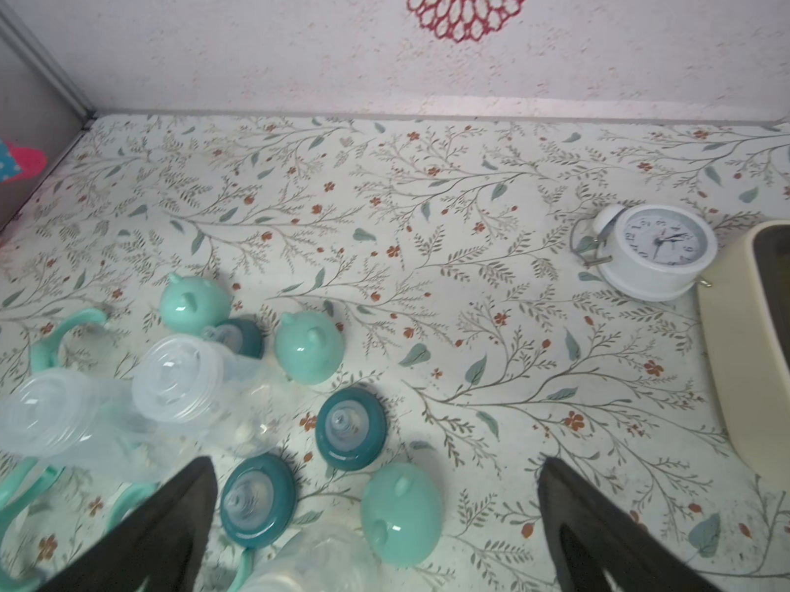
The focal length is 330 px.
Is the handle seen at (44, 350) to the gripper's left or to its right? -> left
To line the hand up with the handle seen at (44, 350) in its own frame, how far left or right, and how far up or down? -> left 13.3 inches / down 4.4 inches
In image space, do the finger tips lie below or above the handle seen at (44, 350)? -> below
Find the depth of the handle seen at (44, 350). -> 13.1 inches
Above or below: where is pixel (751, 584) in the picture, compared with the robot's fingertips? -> below
